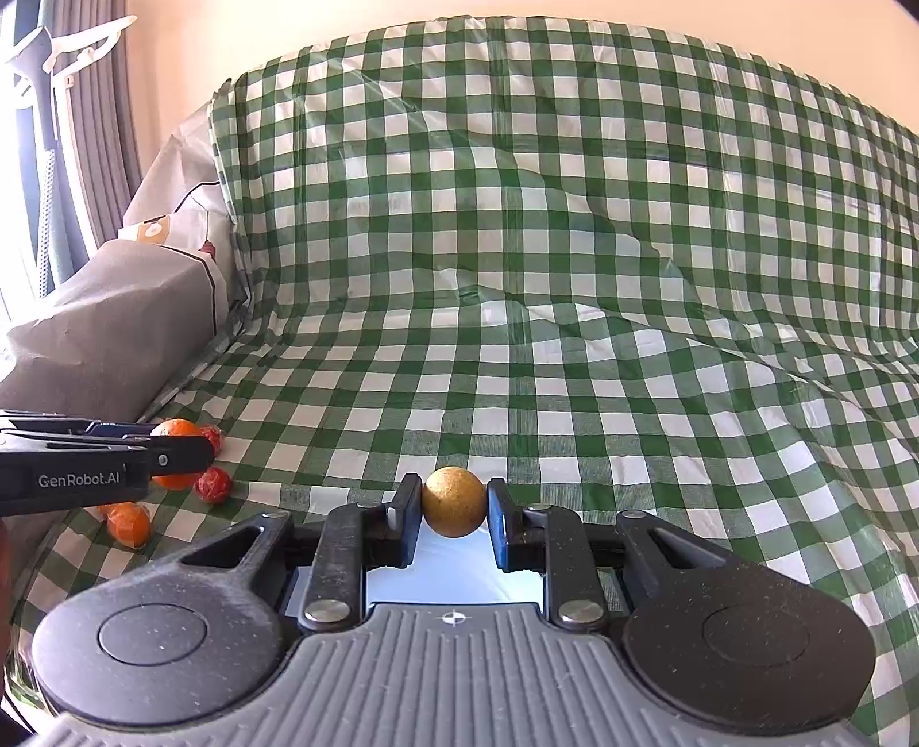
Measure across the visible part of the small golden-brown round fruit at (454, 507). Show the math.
Real span ≈ 2.2 cm
Opposite edges: (454, 466), (454, 537)
Apparent span = 537 - 466 = 71 px
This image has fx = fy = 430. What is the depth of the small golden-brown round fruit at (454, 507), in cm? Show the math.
Distance from the camera = focal length * real span / apparent span = 430 * 2.2 / 71 = 13.3 cm
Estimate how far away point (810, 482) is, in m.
0.290
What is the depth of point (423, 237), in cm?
56.9
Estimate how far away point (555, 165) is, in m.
0.511
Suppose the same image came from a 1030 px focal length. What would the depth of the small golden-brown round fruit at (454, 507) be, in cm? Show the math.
Distance from the camera = focal length * real span / apparent span = 1030 * 2.2 / 71 = 31.9 cm
